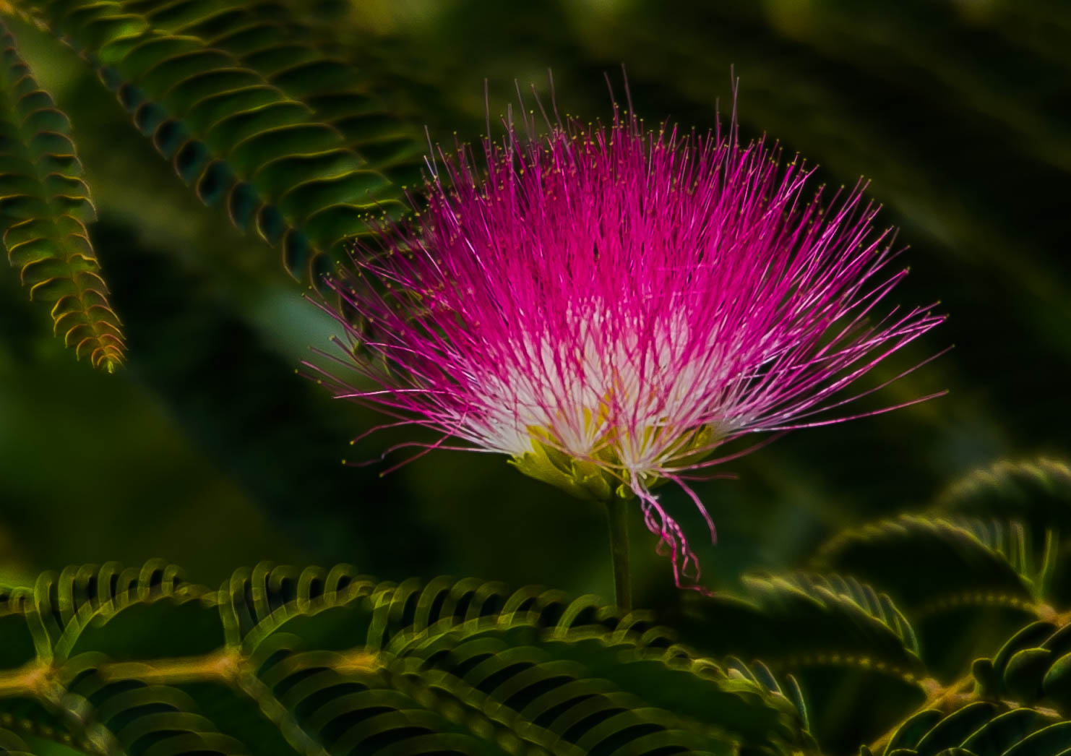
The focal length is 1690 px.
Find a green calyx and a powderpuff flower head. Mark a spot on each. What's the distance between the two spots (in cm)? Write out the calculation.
Green calyx: at (601, 466), depth ≈ 13.8 cm
Powderpuff flower head: at (621, 308), depth ≈ 14.3 cm
Difference in the image plane ≈ 1.3 cm
Depth difference = 14.3 − 13.8 = 0.5 cm
Total distance = √(difference in the image plane² + depth difference²) = √(1.3² + 0.5²) = 1.4 cm
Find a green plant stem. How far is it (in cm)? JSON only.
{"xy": [620, 551], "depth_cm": 13.7}
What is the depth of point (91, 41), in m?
0.15
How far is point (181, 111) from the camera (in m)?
0.14
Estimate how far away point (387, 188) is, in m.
0.14
